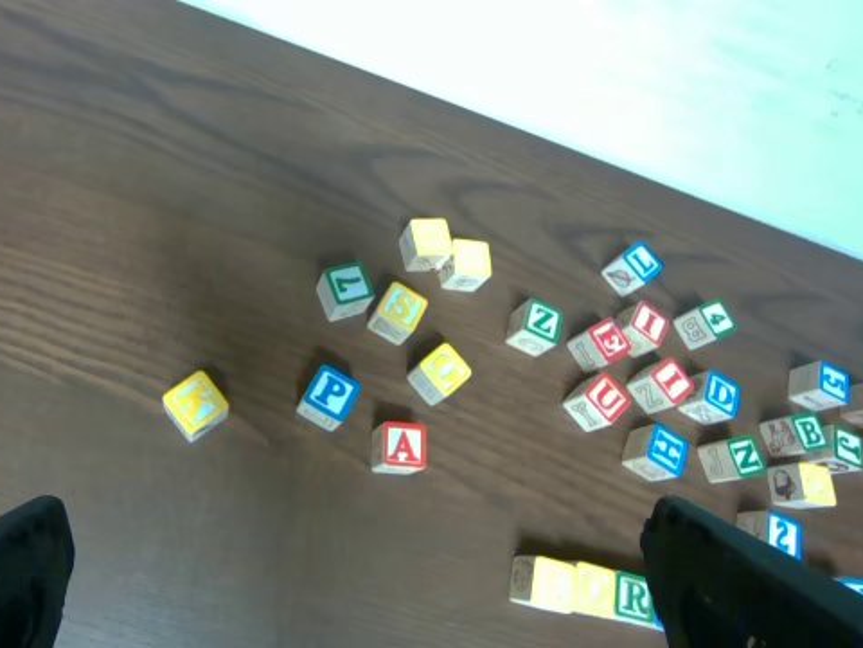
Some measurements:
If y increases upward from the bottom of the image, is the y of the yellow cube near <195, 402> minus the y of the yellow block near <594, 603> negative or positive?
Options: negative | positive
positive

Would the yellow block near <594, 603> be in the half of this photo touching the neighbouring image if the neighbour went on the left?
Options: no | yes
no

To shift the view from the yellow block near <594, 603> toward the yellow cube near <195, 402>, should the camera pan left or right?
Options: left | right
left

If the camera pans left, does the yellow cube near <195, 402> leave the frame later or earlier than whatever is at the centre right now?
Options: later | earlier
later

